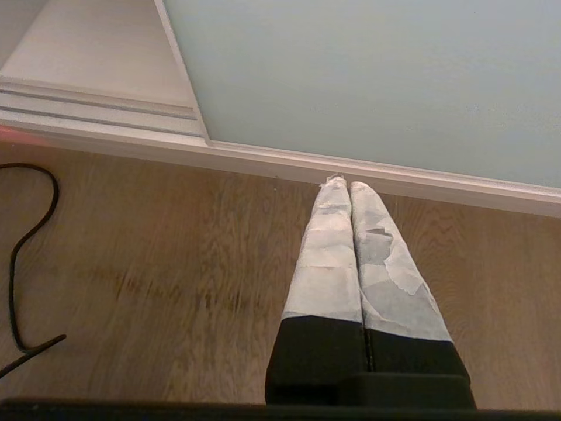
Distance from camera to the spot at pixel [188, 174] minus distance to the spot at pixel [201, 308]: what is it? Round it.
=> about 12 cm
is the camera less than 200 cm away from the spot at pixel [60, 92]
=> yes
Range to the spot at pixel [208, 324]? Round it.
=> about 69 cm
I want to know how far the spot at pixel [525, 146] is from the spot at pixel [201, 308]. Round it.
=> about 63 cm
Determine whether the spot at pixel [51, 368] is located at a distance greater than 40 cm from the camera.
=> yes
Between the spot at pixel [188, 174] and the spot at pixel [228, 268], how far is it? Round it.
=> about 23 cm
From this vantage point, how far off is the spot at pixel [228, 268]? Round it.
=> about 73 cm
